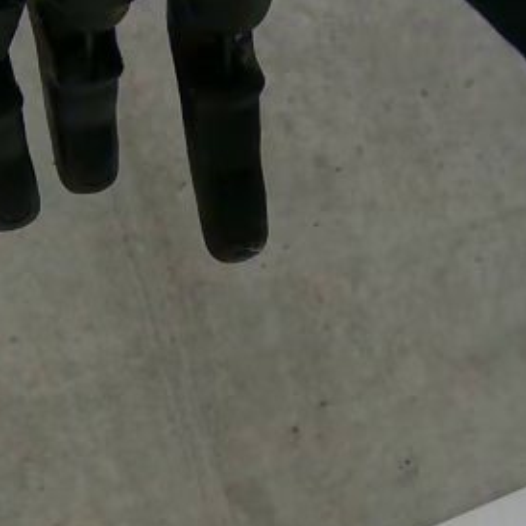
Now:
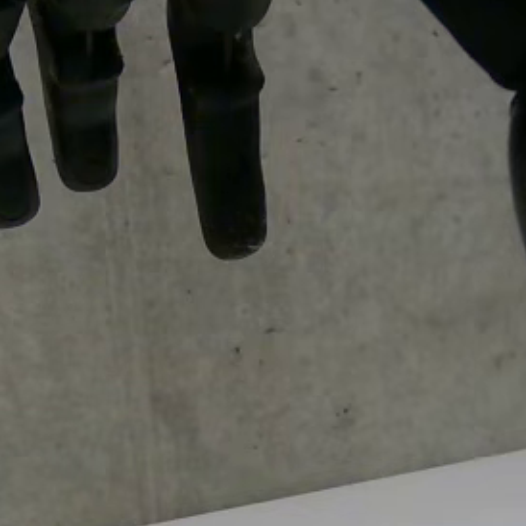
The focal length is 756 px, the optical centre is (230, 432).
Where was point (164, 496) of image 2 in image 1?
out of view
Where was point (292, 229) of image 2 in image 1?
[325, 306]
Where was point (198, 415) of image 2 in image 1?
[271, 497]
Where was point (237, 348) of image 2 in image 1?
[294, 428]
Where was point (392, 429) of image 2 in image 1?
[455, 469]
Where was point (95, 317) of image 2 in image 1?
[161, 430]
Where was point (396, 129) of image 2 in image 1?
[405, 191]
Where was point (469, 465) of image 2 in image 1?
out of view
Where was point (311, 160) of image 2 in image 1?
[331, 240]
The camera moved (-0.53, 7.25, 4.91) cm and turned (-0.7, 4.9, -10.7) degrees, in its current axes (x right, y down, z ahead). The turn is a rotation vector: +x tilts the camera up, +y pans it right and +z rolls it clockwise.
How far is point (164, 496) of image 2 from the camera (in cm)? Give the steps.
Same point in image 1: out of view, so can't triangulate
Depth ≈ 71.7 cm
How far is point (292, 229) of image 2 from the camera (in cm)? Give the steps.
Same point in image 1: (325, 306)
Lens distortion: small
Corrected for the turn = (325, 306) rotated by (0.7, -4.9, 10.7) degrees = (283, 311)
Shift in y = 311 - 229 = 82 px
Pixels from centre = 311 - 432 = -121 px
Depth = (focal length · move down - pixels from centre · move ahead) / shift = (756 · 7.25 - (-121) · 4.91) / 82 = (5481 - (-594.11)) / 82 = 6075.11 / 82 = 74.1 cm
